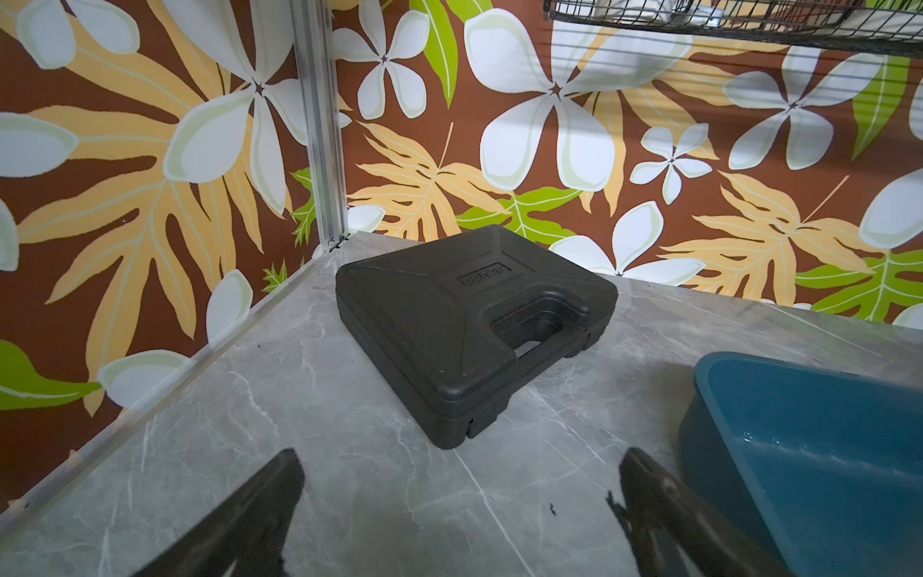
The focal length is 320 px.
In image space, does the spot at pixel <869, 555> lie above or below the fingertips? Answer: In the image, the spot at pixel <869, 555> is below the fingertips.
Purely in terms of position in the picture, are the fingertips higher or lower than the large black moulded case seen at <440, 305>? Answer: In the picture, the fingertips appear lower than the large black moulded case seen at <440, 305>.
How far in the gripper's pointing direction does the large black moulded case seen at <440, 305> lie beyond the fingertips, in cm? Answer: Something like 17.5cm.
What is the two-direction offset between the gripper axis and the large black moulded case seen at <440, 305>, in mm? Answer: You'd move 16mm left and 50mm down.
